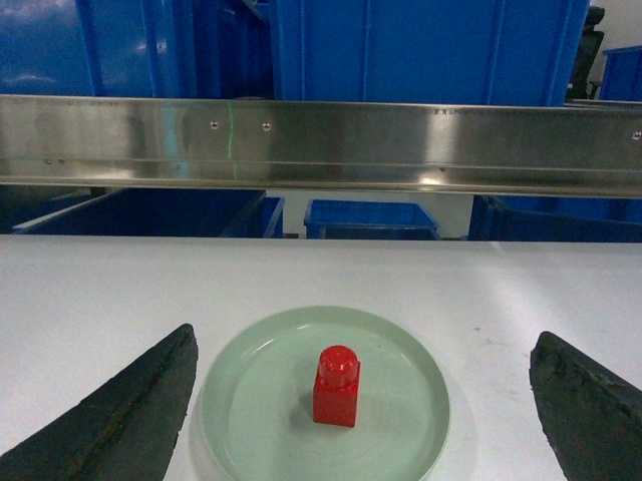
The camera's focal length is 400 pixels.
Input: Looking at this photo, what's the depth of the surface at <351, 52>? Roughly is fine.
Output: 17 in
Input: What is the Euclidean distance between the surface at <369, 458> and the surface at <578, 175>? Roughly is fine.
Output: 16 in
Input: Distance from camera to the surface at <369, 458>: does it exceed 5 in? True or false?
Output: true
